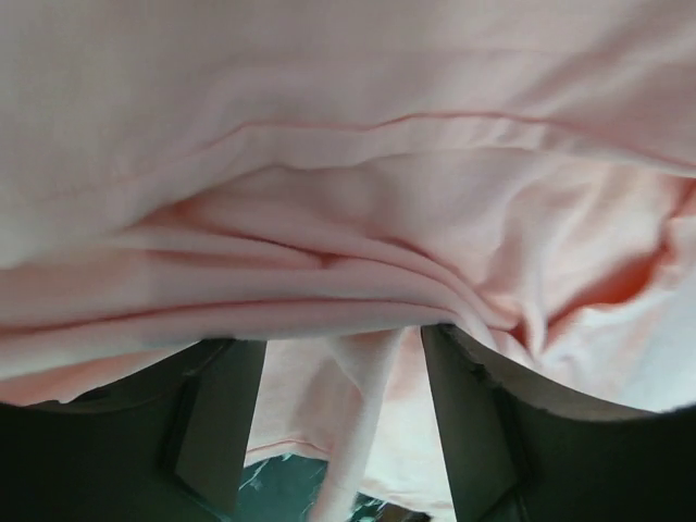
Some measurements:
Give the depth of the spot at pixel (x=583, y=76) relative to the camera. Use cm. Roughly 12.5 cm
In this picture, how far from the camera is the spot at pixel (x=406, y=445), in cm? Roughly 21.0 cm
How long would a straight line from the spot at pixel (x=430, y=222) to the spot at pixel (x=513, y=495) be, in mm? Roughly 85 mm
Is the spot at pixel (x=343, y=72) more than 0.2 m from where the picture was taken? No
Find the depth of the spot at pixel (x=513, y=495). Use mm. Roughly 71 mm
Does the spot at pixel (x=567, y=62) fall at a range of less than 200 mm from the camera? Yes
